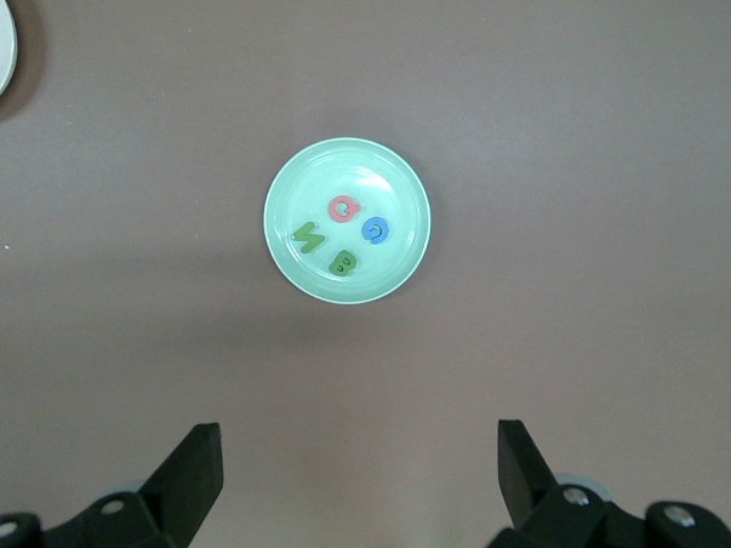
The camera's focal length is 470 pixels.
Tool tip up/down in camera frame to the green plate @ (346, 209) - up
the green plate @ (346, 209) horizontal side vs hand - left
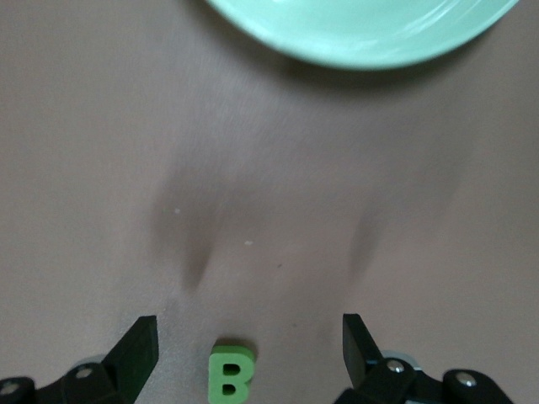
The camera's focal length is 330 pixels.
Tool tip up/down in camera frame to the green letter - down
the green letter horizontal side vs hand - left
